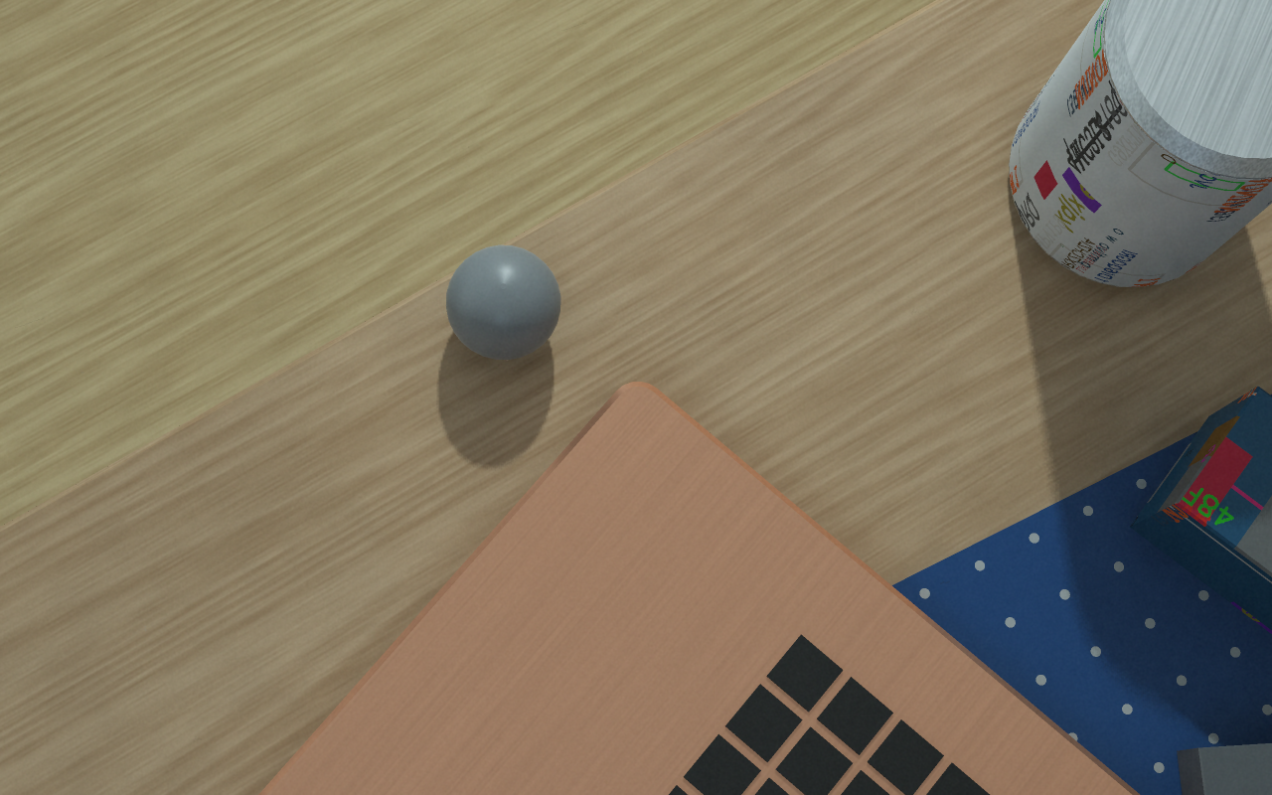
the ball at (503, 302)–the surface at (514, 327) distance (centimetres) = 0.8
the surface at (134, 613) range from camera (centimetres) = 56.7
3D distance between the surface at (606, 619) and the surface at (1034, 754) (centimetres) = 13.1
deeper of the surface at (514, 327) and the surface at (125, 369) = surface at (125, 369)
